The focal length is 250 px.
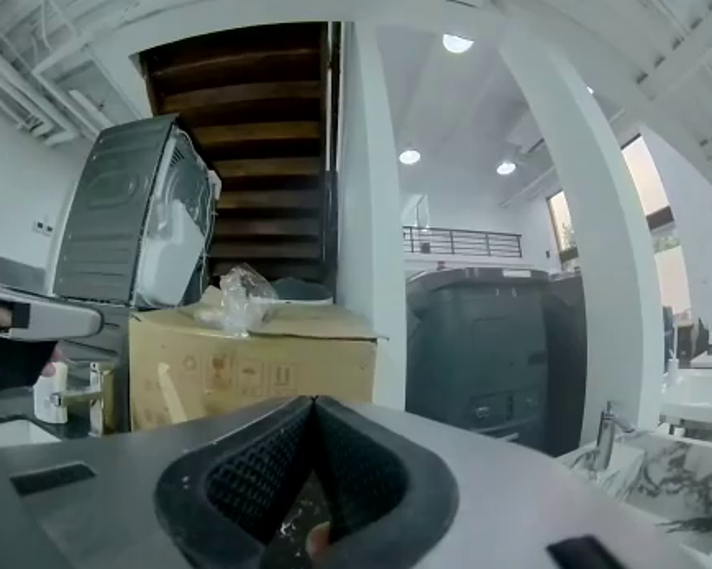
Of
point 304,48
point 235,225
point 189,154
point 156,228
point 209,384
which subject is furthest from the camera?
point 235,225

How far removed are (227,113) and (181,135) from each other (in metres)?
0.79

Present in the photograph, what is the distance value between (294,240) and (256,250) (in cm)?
39.2

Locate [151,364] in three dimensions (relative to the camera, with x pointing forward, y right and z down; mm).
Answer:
(387, -407, 169)

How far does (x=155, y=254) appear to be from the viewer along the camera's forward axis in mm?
722

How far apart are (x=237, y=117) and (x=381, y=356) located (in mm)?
1839

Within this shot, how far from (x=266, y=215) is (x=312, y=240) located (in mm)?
497

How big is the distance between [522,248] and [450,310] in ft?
15.49

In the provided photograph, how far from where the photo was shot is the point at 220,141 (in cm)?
148.7

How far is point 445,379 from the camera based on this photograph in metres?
0.81

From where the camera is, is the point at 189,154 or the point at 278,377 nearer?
the point at 278,377

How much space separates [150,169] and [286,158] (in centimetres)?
118.8

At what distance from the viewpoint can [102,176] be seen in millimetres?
679

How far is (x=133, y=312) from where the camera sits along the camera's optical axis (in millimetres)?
644

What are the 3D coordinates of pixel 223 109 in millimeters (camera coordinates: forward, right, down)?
(1342, -878, -1237)

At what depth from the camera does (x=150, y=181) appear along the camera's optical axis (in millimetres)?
714

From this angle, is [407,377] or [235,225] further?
[235,225]

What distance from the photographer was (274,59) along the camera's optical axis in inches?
45.96

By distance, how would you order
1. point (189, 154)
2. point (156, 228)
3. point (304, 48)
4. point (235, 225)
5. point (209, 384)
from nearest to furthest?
point (209, 384) < point (156, 228) < point (189, 154) < point (304, 48) < point (235, 225)

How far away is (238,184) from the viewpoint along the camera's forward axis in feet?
6.00

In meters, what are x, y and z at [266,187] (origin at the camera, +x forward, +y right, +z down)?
(1.910, -0.738, -0.825)

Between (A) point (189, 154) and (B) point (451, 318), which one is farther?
(A) point (189, 154)

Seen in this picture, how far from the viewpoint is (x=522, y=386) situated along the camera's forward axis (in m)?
0.82
